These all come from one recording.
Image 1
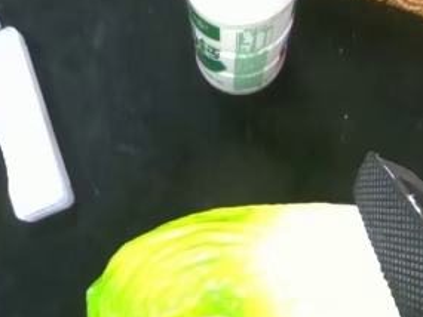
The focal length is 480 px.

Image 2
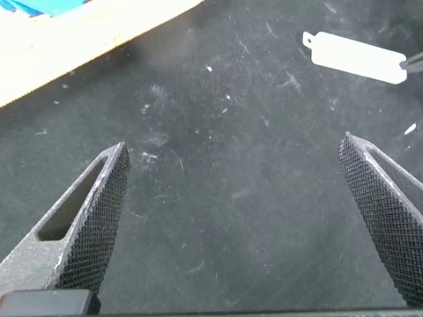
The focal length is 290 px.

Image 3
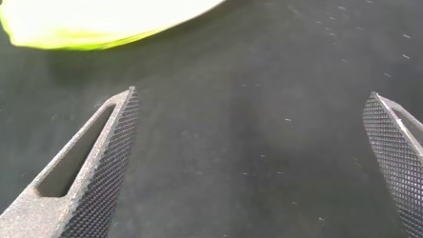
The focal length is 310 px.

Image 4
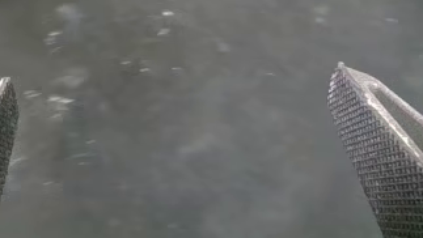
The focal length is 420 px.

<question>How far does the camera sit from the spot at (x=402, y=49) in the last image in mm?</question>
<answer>Roughly 378 mm from the viewpoint.</answer>
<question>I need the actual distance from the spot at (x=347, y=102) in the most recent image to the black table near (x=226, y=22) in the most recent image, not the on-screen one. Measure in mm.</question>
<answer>About 221 mm apart.</answer>
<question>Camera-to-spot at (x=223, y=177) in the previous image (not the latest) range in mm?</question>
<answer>The spot at (x=223, y=177) in the previous image (not the latest) sits about 194 mm away.</answer>
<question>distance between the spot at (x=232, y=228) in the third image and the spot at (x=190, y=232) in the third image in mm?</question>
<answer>25 mm or so.</answer>
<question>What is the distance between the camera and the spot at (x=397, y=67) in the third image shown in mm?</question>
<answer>218 mm.</answer>
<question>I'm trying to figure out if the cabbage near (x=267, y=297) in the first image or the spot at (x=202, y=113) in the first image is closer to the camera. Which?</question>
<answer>Going with the cabbage near (x=267, y=297) in the first image.</answer>
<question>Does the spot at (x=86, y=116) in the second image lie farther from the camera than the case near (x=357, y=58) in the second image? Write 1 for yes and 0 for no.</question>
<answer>0</answer>
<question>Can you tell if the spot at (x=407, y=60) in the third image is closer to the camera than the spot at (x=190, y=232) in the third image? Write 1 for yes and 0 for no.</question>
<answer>0</answer>
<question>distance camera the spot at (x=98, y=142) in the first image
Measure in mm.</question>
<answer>295 mm.</answer>
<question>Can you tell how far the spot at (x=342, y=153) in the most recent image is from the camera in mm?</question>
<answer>Close to 340 mm.</answer>
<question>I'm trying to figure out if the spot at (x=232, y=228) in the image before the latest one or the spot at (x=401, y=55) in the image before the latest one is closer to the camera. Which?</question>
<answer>The spot at (x=232, y=228) in the image before the latest one sits closer.</answer>
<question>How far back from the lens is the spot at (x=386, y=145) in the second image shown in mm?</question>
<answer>Somewhere near 340 mm.</answer>
